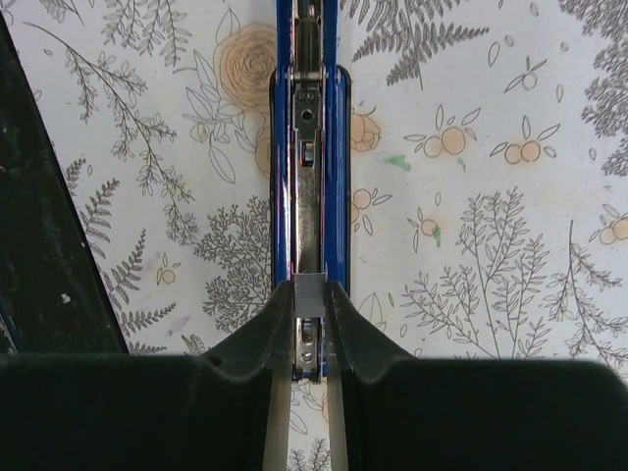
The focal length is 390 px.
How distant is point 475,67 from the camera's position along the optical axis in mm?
174

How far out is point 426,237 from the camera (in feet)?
0.635

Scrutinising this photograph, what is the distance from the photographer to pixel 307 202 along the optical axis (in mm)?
162

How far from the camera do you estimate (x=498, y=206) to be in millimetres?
187

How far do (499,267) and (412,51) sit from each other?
113 millimetres

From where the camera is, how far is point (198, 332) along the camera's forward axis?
0.214 meters

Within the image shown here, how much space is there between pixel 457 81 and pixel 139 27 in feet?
0.495

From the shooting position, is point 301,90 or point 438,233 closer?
point 301,90

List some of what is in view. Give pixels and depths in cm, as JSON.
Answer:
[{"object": "staples", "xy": [309, 292], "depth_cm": 14.6}]

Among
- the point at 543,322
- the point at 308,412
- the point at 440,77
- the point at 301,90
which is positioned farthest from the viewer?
the point at 308,412

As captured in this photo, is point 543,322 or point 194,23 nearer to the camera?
point 194,23

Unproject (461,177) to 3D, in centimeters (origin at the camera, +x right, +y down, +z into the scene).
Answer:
(7.1, -3.0, 18.5)

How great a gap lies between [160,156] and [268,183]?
0.184 ft

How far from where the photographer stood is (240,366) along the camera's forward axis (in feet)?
0.229

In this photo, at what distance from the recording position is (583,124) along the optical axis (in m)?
0.176

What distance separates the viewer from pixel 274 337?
0.089 meters

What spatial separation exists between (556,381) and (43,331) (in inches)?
10.49

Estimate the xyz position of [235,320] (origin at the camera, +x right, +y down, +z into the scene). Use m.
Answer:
(-0.043, 0.044, 0.211)
